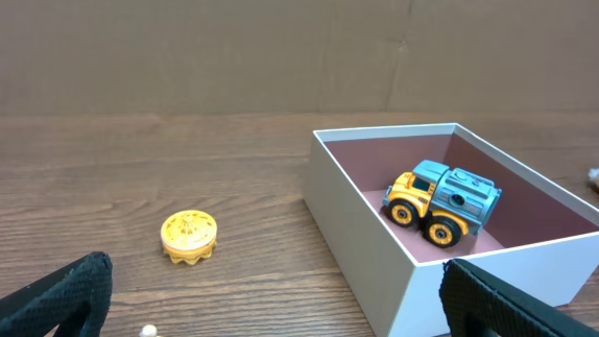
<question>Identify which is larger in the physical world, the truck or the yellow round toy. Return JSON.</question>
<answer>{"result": "truck"}</answer>
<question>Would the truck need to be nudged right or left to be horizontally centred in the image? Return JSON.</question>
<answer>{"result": "left"}</answer>
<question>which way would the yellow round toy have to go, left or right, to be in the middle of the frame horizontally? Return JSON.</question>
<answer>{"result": "right"}</answer>
